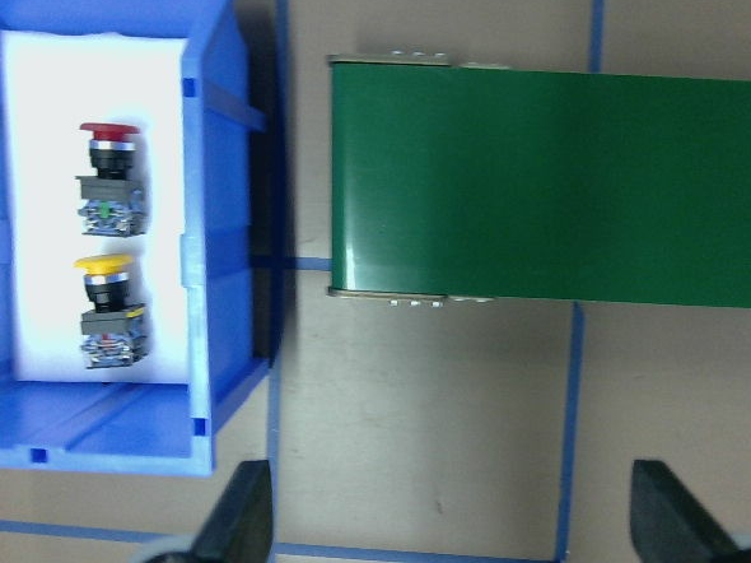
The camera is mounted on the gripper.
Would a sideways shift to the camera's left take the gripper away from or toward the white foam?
Toward

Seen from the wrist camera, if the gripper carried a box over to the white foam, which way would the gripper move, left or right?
Left

